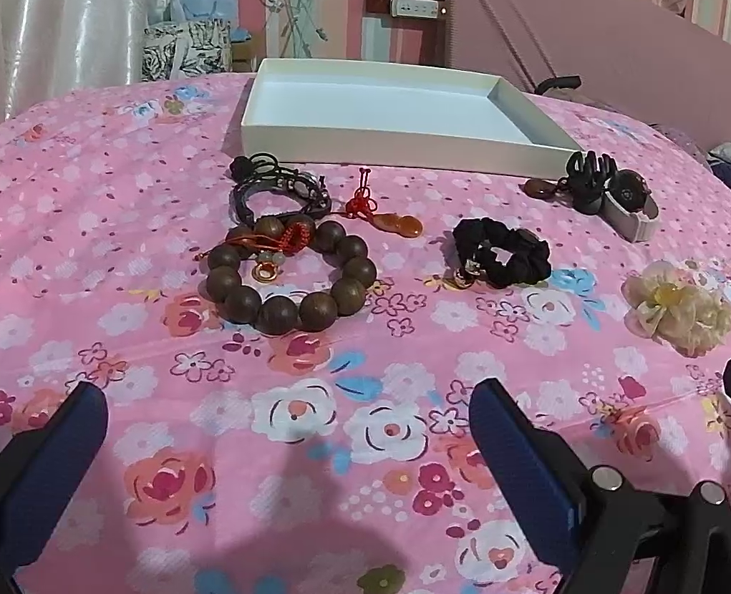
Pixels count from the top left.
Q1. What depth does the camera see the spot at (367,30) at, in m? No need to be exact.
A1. 1.16 metres

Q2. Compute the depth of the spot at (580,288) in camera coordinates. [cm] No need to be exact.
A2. 27 centimetres

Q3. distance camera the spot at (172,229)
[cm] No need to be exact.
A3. 27 centimetres

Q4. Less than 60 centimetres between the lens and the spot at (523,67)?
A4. Nope

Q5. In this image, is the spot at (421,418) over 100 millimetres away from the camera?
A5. Yep

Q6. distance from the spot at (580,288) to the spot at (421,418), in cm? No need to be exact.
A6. 16 centimetres

